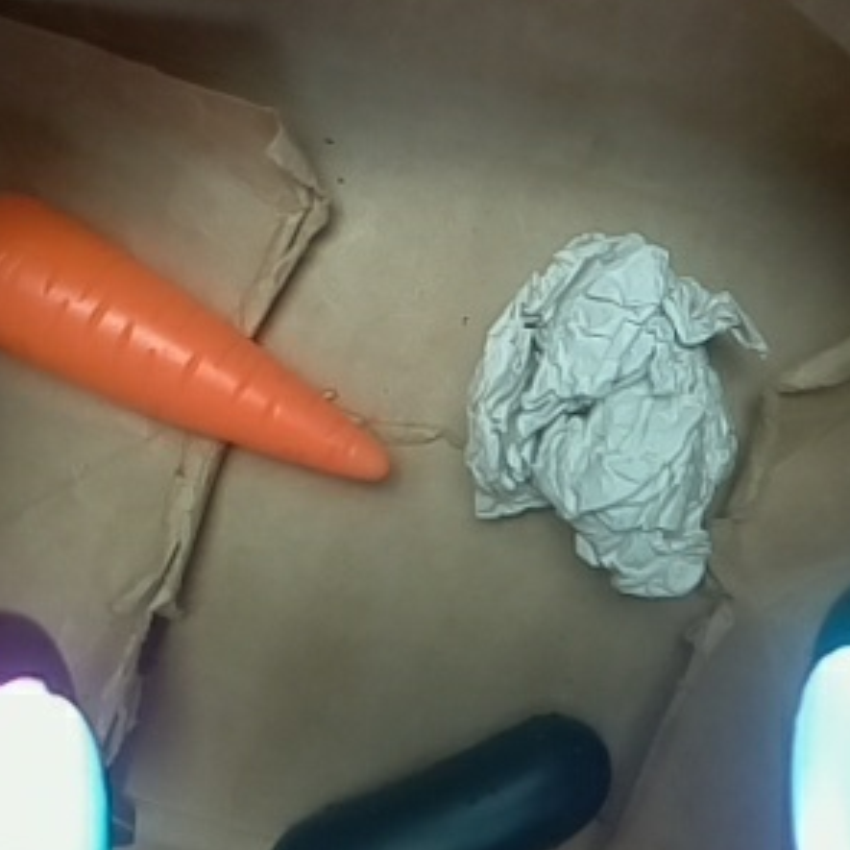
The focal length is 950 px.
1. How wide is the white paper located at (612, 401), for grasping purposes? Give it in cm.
4.9 centimetres.
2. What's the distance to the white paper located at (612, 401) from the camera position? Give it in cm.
16.1 centimetres.
